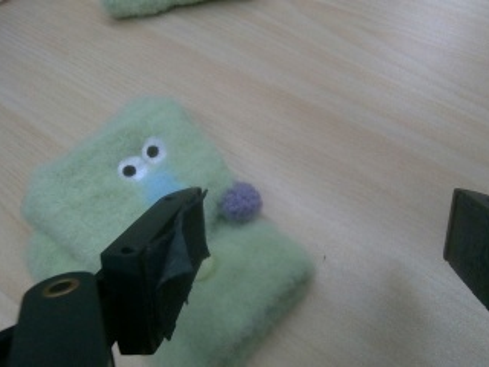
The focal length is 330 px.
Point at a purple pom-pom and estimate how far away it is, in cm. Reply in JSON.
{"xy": [242, 201], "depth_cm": 12.5}
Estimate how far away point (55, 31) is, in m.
0.193
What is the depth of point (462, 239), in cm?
8.8
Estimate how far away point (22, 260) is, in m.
0.132
